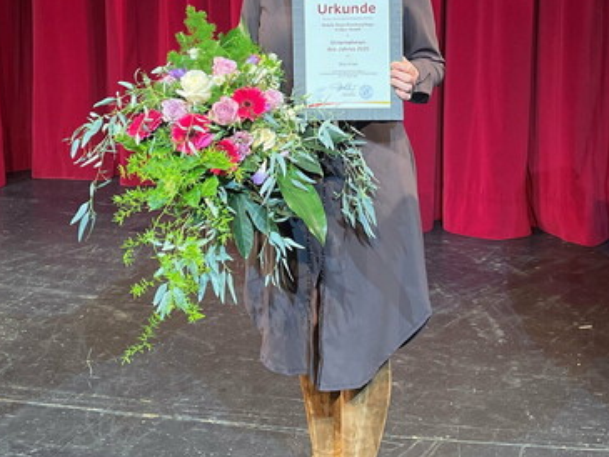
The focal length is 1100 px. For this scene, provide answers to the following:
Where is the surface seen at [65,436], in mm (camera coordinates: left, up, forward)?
(607, -528, 2903)

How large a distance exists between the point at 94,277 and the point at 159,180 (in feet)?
7.71

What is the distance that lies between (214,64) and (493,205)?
9.42 ft

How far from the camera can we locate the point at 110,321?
12.2 feet

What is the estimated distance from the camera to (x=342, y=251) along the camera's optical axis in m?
2.13

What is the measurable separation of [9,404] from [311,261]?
1.30 metres

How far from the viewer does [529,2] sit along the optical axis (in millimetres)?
4410

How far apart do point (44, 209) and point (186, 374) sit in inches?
83.2

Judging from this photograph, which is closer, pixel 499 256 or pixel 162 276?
pixel 162 276

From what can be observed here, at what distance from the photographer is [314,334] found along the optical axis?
2204 millimetres

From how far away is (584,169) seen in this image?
14.9 feet

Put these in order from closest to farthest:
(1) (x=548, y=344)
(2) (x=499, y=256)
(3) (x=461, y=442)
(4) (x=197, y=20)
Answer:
(4) (x=197, y=20) → (3) (x=461, y=442) → (1) (x=548, y=344) → (2) (x=499, y=256)

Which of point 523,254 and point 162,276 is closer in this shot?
point 162,276

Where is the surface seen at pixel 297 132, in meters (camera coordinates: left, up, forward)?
(0.01, 0.17, 1.93)

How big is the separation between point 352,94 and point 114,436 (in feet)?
4.30

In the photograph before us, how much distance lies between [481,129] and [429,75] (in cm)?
255

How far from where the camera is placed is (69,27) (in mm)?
5522

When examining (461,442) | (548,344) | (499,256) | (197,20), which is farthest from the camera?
(499,256)

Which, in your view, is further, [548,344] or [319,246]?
[548,344]

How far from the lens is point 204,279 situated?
6.41ft

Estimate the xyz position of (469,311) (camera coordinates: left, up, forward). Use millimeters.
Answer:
(-566, -280, 3747)

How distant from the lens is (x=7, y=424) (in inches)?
117

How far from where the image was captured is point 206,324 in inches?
144
